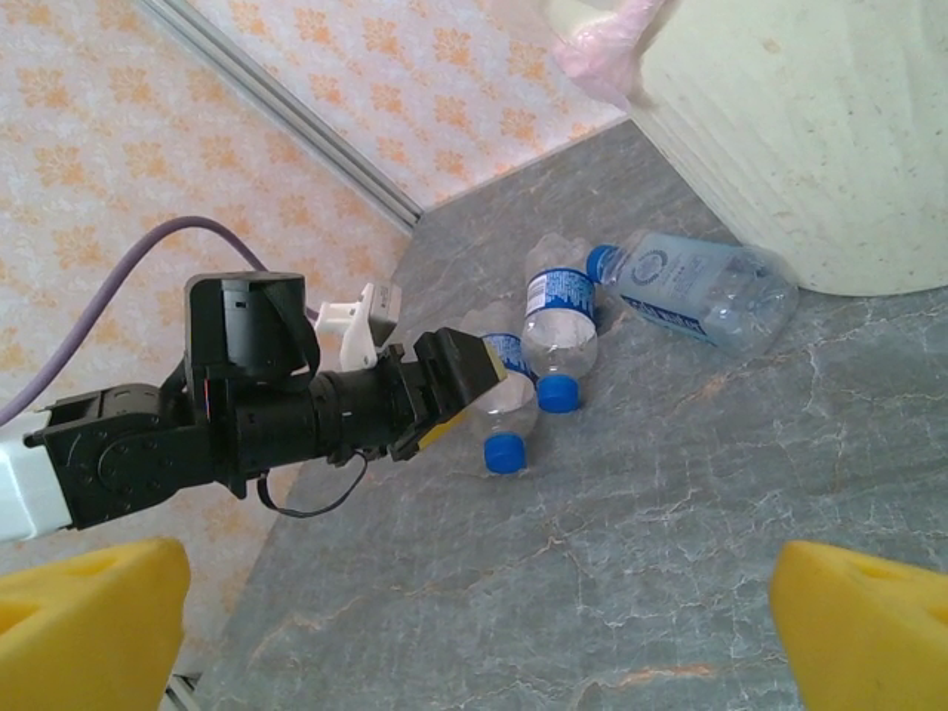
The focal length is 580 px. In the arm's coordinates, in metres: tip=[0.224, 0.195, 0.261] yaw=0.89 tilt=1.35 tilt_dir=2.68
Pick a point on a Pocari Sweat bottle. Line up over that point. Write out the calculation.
Pocari Sweat bottle: pixel (501, 415)
Where the gripper would land: below the image
Error right in the image ≈ -0.168 m
Error up in the image ≈ 0.247 m
Image right, in the arm's axes = (cos(yaw), sin(yaw)) = (cos(0.89), sin(0.89)) = (0.629, 0.777)
Image up, in the arm's axes = (-sin(yaw), cos(yaw)) = (-0.777, 0.629)
Move = error right × image right + error up × image up = -0.168 × (0.629, 0.777) + 0.247 × (-0.777, 0.629) = (-0.298, 0.025) m
Target = tip + move = (0.224, 0.195) + (-0.298, 0.025) = (-0.074, 0.220) m
Distance to move = √((-0.298)² + 0.025²) = 0.299 m
Lined up to begin with (within 0.02 m)? 0.299 ≥ 0.02, so no
